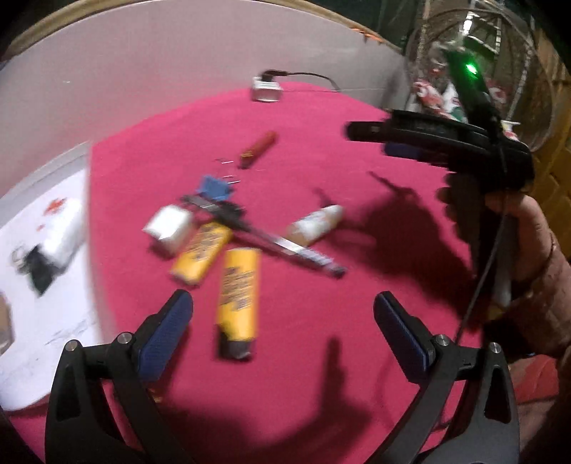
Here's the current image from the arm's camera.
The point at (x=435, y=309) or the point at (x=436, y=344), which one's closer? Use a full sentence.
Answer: Of the point at (x=435, y=309) and the point at (x=436, y=344), the one nearer the lens is the point at (x=436, y=344).
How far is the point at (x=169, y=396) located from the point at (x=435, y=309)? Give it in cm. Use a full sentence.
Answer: A straight line from the point at (x=169, y=396) to the point at (x=435, y=309) would be 22.7 centimetres long.
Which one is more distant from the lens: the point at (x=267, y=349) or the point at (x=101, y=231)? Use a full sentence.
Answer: In this photo, of the point at (x=267, y=349) and the point at (x=101, y=231), the more distant one is the point at (x=101, y=231).
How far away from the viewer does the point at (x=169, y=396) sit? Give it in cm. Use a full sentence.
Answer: From the lens, the point at (x=169, y=396) is about 10.0 centimetres away.
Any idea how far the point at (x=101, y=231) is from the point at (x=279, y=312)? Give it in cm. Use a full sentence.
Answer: The point at (x=101, y=231) and the point at (x=279, y=312) sit about 19.2 centimetres from each other.
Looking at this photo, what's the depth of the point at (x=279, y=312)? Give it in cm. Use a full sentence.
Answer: The picture puts the point at (x=279, y=312) at a depth of 15.0 centimetres.
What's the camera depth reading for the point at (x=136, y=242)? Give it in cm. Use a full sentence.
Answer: From the lens, the point at (x=136, y=242) is about 16.9 centimetres away.
